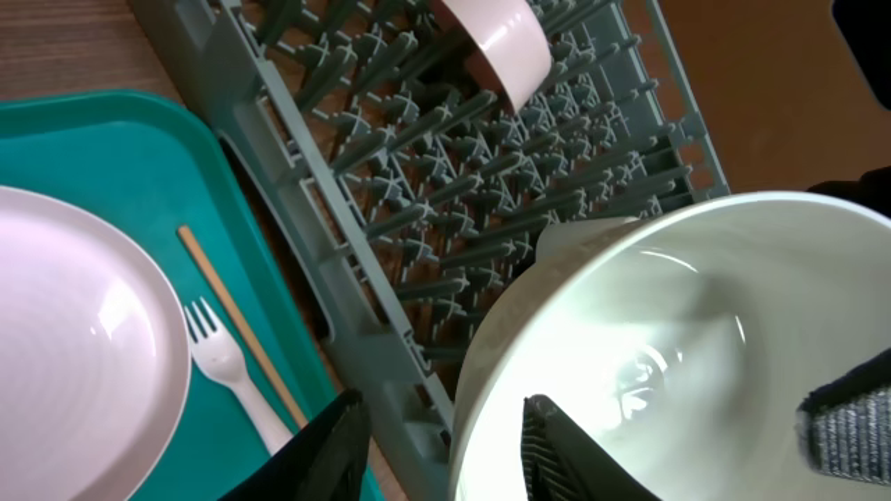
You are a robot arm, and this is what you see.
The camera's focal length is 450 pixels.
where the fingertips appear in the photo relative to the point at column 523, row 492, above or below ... above
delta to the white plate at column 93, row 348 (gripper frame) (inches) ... left: 7; down: 3; forward: 5
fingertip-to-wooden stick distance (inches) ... 10
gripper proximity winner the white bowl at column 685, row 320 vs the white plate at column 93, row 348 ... white bowl
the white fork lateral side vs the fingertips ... left
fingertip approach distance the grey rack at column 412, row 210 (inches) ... 8
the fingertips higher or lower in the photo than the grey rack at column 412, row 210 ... lower
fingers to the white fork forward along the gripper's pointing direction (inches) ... 6
